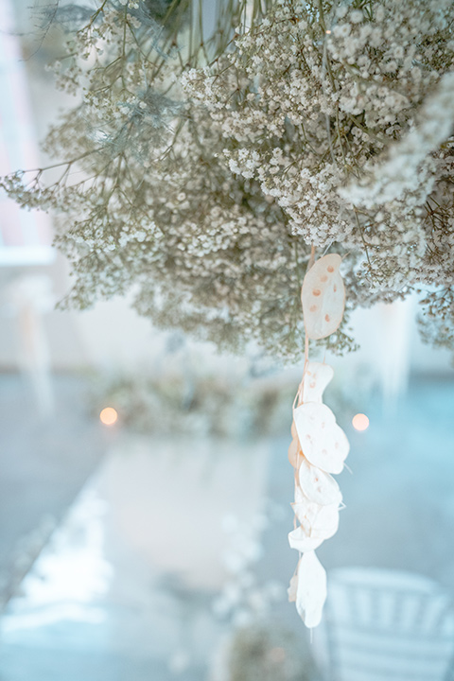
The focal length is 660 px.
measured depth of the blurred floral arrangement at pixel column 197, row 404: 3.89 metres
